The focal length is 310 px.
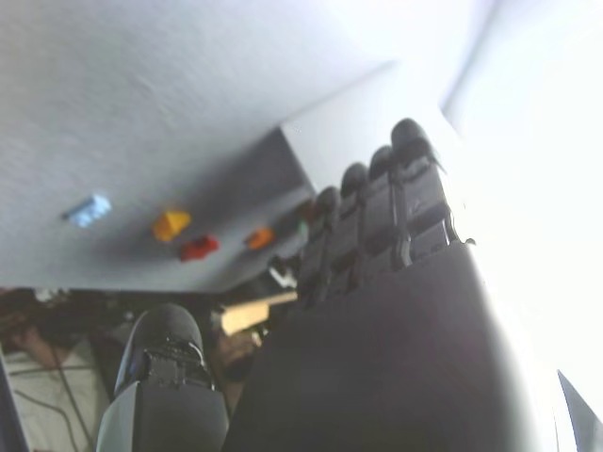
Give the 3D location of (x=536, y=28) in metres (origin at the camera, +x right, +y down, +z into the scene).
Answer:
(0.211, -0.209, 0.299)

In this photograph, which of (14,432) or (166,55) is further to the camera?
(14,432)

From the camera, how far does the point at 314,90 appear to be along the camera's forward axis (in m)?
0.290

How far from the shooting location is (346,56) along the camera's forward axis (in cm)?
27.1

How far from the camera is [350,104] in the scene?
30.6 cm

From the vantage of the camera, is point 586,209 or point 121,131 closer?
point 121,131

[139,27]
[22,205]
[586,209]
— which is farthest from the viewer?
[586,209]

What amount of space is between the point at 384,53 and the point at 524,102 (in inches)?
7.63

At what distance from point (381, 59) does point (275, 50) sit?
0.394 ft

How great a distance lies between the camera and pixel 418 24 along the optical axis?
0.918 ft

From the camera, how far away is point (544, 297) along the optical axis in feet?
1.751

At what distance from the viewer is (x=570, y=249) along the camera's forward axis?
438 millimetres

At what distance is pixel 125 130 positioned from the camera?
0.746 ft

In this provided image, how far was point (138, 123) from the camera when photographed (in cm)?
22.7

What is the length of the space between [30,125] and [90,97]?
4.1 centimetres

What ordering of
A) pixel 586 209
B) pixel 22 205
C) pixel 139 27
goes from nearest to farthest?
pixel 139 27
pixel 22 205
pixel 586 209

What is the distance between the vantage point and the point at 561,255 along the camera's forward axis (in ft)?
1.508

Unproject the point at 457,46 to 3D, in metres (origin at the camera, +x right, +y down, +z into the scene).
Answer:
(0.151, -0.217, 0.344)

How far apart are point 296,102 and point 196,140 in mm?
98

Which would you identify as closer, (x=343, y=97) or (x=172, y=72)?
(x=172, y=72)

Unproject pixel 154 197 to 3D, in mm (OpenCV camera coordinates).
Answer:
(-173, -45, 321)

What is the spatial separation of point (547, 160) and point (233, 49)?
0.387m

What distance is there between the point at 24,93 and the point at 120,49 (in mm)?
58
